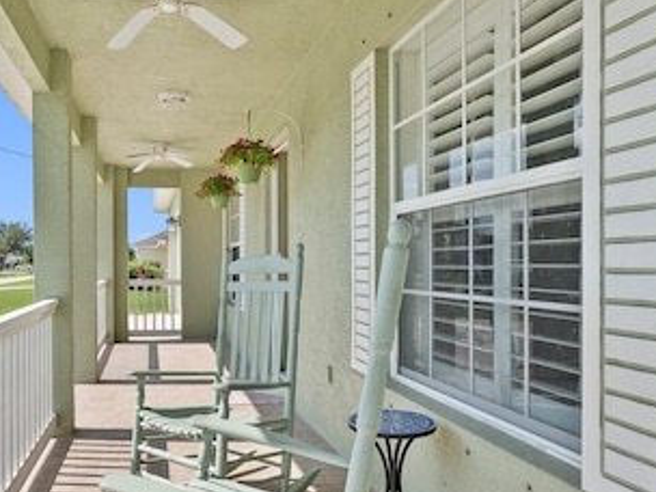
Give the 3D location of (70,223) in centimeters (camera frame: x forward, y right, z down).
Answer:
(406, -167, -15)

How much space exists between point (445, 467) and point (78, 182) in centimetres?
452

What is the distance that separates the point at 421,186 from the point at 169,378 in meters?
1.47

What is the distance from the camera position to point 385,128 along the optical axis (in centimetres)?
323

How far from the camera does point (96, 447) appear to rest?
12.4 ft

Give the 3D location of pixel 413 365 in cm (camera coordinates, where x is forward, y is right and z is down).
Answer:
(303, 36, 54)

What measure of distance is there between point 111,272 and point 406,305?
6243 millimetres

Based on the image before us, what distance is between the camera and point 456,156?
2673 mm

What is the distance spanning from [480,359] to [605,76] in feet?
3.69

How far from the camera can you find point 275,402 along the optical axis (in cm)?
529

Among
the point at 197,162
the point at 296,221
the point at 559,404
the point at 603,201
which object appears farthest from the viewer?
the point at 197,162

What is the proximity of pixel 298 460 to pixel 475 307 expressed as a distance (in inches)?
64.3

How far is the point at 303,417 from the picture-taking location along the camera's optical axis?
4.59 meters

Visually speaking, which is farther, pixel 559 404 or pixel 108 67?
pixel 108 67

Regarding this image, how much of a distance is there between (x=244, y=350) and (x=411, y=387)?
2.58 ft

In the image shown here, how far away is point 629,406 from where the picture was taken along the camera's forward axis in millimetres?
1632

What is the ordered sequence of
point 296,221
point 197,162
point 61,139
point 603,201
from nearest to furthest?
point 603,201, point 61,139, point 296,221, point 197,162

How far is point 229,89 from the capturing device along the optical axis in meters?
5.48

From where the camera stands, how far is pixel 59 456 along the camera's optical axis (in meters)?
3.58

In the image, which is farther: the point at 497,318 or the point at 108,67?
the point at 108,67

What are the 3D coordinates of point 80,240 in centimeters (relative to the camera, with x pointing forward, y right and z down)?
(586, -231, -5)

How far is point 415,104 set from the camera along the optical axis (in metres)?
3.06
